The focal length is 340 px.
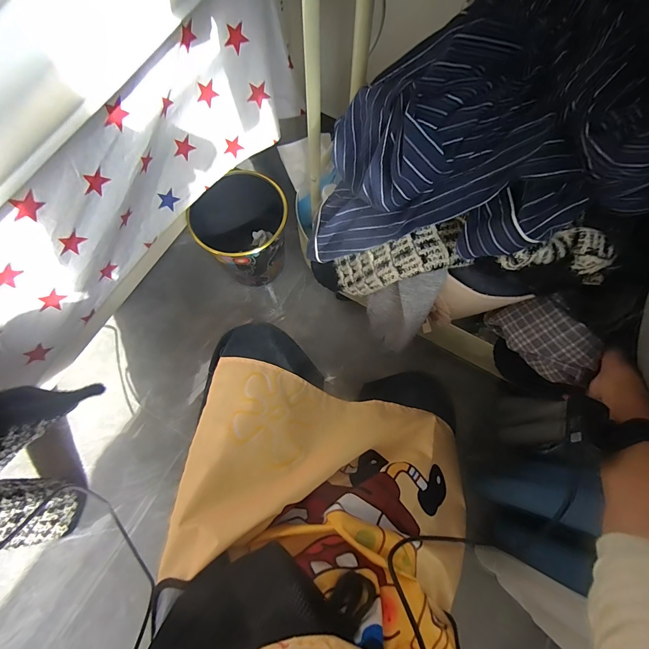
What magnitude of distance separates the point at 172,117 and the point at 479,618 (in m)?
0.999

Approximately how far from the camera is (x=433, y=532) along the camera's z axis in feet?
1.464

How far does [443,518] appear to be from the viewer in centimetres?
47.0

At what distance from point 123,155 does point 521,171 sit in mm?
488

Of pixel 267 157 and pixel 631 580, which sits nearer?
pixel 631 580

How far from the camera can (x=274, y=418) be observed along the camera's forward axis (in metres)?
0.484

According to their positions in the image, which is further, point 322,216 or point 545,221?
point 322,216

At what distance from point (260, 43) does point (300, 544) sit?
0.719 m

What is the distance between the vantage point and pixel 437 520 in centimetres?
46.2

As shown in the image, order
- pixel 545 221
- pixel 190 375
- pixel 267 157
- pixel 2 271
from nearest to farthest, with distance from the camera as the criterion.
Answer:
pixel 545 221 → pixel 2 271 → pixel 190 375 → pixel 267 157

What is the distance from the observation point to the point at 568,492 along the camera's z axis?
1.748ft

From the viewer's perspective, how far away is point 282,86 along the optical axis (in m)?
0.596

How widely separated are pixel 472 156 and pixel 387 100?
10.2 cm

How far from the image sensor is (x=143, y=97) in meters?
0.445

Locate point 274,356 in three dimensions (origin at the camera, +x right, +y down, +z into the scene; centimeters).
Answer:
(-8.0, 5.0, 53.9)

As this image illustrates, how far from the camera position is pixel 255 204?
76.9 centimetres

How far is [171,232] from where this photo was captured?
0.638 metres

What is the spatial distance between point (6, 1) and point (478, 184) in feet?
1.445

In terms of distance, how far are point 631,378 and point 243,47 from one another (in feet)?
2.326

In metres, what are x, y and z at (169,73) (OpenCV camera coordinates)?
(-0.215, -0.348, 0.469)

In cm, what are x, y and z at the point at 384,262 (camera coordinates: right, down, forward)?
(7.8, -8.0, 43.8)

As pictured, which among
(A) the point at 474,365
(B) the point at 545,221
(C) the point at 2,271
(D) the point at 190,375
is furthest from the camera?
(D) the point at 190,375

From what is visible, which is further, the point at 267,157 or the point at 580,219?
the point at 267,157
